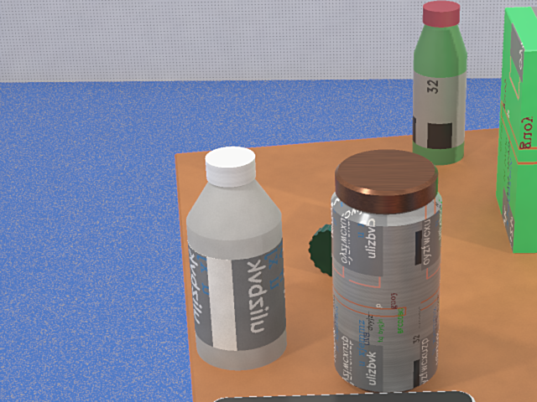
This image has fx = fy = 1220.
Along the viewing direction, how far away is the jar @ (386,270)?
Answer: It's 0.69 meters away.
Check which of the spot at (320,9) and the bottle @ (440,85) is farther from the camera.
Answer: Probably the spot at (320,9).
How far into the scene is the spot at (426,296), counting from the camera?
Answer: Close to 0.71 meters.
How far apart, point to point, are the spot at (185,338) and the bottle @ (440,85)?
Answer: Around 1.37 meters, point to point.
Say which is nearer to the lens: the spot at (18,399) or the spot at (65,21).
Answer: The spot at (18,399) sits closer.
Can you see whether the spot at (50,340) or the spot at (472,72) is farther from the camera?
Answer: The spot at (472,72) is the farther one.
